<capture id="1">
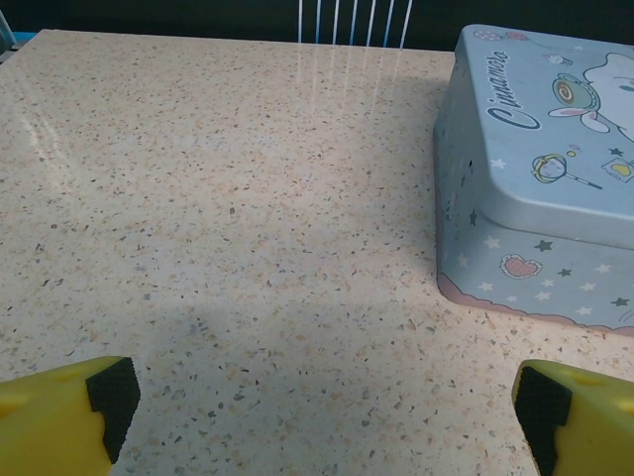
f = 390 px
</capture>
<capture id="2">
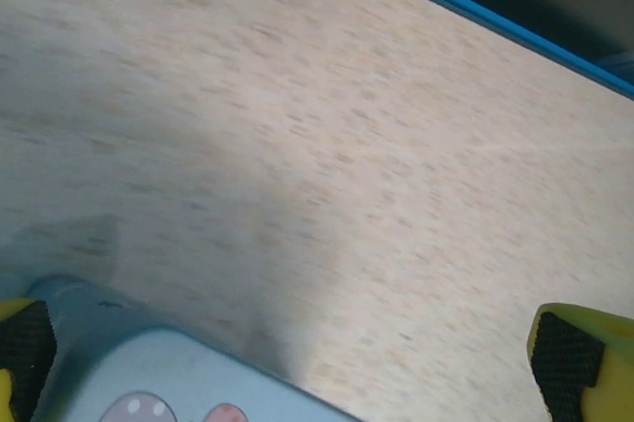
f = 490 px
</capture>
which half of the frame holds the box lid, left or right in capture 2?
Left.

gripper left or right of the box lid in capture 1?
Left.

